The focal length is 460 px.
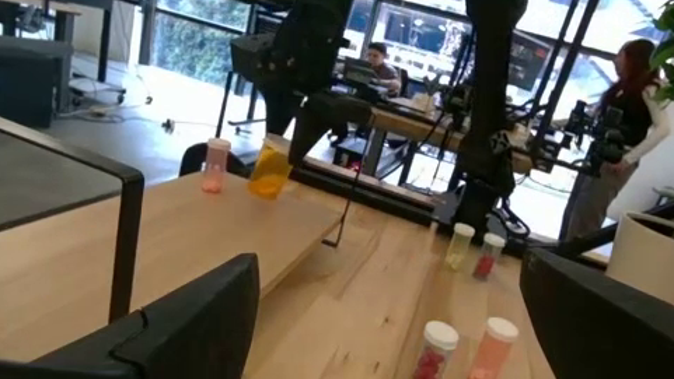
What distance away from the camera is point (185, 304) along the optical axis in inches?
3.04

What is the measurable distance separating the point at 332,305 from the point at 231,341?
1.255 feet

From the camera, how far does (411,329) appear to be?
0.453 metres

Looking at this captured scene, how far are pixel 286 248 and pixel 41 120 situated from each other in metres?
3.407

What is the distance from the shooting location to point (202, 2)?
3.859 meters

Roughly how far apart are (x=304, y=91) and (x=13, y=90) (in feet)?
10.792

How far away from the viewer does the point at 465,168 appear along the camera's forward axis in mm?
711

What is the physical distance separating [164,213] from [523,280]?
1.376 feet

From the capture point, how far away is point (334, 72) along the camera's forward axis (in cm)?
48.7

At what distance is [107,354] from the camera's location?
6.1 cm

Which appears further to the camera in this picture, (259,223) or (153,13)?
(153,13)

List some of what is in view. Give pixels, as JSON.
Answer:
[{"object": "person", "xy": [624, 104]}]

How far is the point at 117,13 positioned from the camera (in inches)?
150.26

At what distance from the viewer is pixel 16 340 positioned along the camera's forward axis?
0.263m

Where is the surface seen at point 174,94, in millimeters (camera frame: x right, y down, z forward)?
(-1416, -830, 3990)

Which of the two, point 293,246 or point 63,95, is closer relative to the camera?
point 293,246

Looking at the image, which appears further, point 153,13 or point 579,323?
point 153,13

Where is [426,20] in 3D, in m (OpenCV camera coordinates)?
(0.672, -1.267, 3.382)
